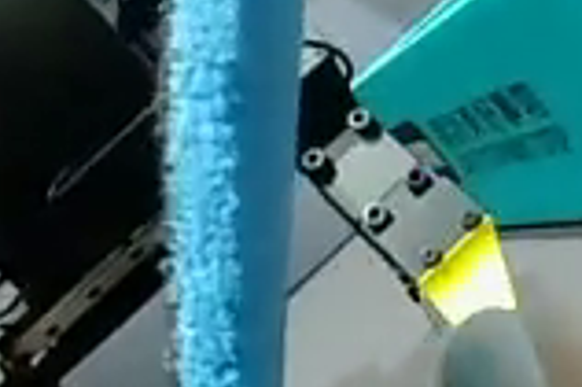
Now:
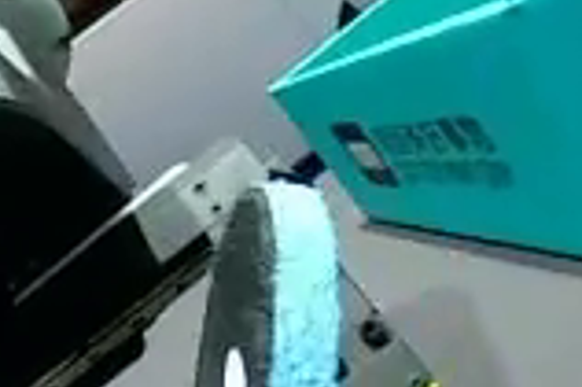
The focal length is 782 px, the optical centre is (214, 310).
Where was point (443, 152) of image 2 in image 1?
[500, 131]
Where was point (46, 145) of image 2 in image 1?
[71, 1]
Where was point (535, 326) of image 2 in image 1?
out of view
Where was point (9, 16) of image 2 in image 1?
out of view
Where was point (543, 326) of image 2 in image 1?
out of view
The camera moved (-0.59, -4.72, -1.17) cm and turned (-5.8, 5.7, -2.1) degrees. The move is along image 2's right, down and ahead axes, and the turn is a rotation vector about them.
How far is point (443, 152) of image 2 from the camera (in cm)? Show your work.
In image 1: (500, 131)
Lens distortion: too large to triangulate
Depth ~ 42.5 cm
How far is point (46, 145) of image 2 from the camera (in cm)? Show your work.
In image 1: (71, 1)
Lens distortion: too large to triangulate
Depth ~ 16.0 cm
